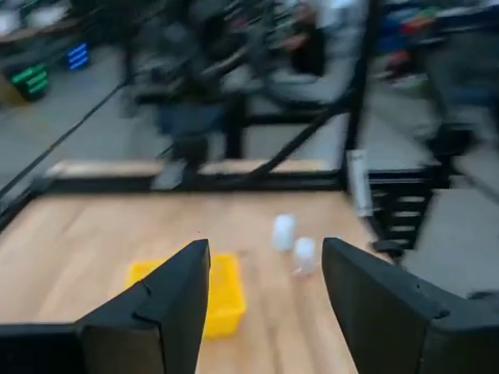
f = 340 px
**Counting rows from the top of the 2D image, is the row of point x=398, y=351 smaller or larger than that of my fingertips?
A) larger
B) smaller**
A

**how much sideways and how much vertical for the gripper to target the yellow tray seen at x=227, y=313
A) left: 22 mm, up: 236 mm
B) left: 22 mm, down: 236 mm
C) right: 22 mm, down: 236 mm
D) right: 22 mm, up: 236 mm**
B

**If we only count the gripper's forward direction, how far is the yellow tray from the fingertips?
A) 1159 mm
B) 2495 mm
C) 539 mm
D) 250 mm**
D

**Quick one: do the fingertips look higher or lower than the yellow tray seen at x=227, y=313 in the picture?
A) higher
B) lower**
A

